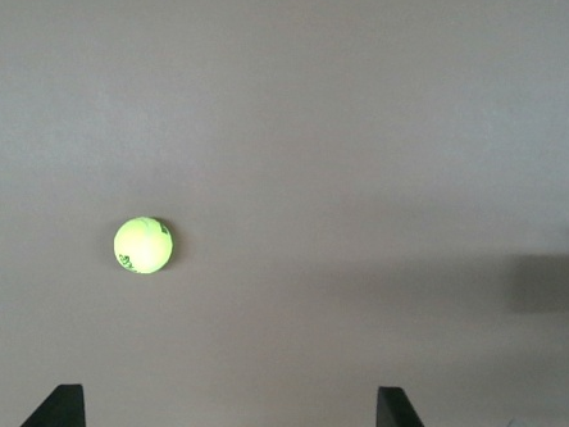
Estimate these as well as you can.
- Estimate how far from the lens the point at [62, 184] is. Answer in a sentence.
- The range from the camera to the point at [62, 184] is 61.5 cm.
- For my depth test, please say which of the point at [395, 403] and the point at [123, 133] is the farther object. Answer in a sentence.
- In terms of distance to the camera, between the point at [395, 403] and the point at [123, 133] the larger belongs to the point at [123, 133].
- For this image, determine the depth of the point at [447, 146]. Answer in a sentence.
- The picture puts the point at [447, 146] at a depth of 63.8 cm.
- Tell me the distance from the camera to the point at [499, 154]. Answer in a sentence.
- The depth of the point at [499, 154] is 64.3 cm.
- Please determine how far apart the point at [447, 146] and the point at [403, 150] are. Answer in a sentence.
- The point at [447, 146] and the point at [403, 150] sit about 5.7 cm from each other.
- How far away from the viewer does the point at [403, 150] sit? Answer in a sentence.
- In camera coordinates, the point at [403, 150] has a depth of 63.5 cm.
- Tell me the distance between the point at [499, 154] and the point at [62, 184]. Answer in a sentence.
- A string stretched from the point at [499, 154] to the point at [62, 184] would measure 55.5 cm.
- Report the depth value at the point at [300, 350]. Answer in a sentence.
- As far as I can tell, the point at [300, 350] is 65.5 cm from the camera.
